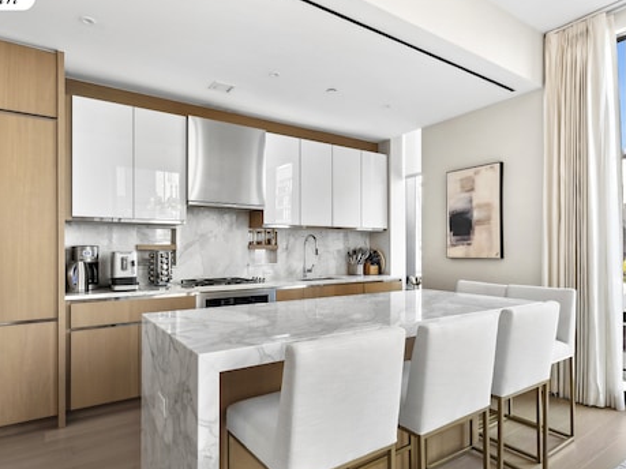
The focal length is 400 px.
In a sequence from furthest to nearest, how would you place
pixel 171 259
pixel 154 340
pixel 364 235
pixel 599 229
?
pixel 364 235 > pixel 171 259 > pixel 599 229 > pixel 154 340

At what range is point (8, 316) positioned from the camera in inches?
104

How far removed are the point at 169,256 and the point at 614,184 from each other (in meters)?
3.66

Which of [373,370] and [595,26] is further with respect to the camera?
[595,26]

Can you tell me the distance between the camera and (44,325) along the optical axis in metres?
2.76

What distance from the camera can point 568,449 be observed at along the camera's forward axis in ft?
7.43

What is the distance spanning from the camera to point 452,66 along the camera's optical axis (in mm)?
3049

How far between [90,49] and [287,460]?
2970mm

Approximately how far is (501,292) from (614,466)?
119 cm

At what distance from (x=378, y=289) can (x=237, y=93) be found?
8.47 feet

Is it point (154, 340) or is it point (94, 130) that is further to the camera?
point (94, 130)

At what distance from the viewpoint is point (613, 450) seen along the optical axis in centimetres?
224

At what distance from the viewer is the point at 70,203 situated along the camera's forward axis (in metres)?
3.16

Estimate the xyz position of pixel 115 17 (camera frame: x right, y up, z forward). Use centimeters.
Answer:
(-117, 129, 247)

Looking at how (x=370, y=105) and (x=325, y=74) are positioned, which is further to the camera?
(x=370, y=105)

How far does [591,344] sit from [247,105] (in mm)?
3596

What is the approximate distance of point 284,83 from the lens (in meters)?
3.43

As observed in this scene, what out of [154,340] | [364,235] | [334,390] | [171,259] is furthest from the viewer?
[364,235]

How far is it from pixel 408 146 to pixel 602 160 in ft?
7.99

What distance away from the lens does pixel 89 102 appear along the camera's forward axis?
3176 millimetres

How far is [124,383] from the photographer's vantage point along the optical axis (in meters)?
3.06

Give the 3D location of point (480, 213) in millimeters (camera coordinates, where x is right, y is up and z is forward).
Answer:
(1616, 199, 3828)

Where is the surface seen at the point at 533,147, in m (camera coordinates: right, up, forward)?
(1.92, 0.75, 3.47)
